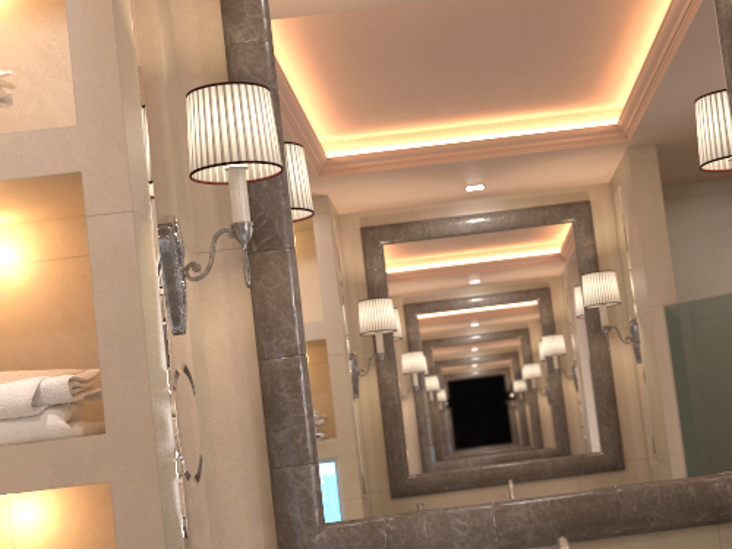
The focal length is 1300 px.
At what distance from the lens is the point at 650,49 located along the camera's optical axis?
2.69 metres

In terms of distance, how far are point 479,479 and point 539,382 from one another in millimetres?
230

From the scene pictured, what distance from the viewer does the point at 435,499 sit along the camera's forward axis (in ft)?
8.55

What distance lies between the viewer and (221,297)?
8.91ft

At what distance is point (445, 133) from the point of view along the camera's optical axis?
106 inches

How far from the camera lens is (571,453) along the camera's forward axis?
260 cm

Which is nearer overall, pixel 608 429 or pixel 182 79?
pixel 608 429

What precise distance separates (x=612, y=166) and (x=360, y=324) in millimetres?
615

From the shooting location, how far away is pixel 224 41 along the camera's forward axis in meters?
2.76

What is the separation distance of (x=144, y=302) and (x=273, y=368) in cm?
47

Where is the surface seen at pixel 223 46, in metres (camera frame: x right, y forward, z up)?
(-0.30, 2.78, 0.48)

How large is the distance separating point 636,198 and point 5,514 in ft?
4.58

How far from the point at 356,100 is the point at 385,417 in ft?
2.17

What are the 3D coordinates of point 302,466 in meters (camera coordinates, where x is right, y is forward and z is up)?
(-0.13, 2.62, -0.38)

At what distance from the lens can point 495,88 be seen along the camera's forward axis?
2.71 m

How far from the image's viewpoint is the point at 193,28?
9.16ft

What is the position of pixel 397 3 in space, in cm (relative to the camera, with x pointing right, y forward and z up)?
(7, 275, 57)

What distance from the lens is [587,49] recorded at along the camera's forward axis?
2699 mm

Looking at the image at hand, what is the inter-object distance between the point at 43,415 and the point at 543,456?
973 millimetres
